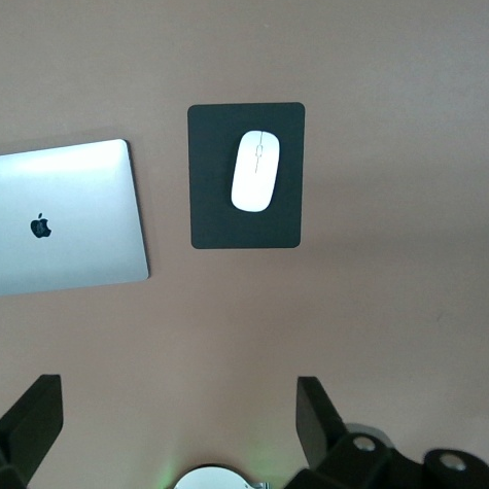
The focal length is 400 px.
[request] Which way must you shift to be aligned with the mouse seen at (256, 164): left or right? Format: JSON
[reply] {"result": "right"}
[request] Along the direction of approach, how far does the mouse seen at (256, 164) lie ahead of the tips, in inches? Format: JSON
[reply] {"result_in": 15.8}
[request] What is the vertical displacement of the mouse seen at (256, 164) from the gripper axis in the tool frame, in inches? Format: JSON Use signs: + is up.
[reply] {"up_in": 5.6}
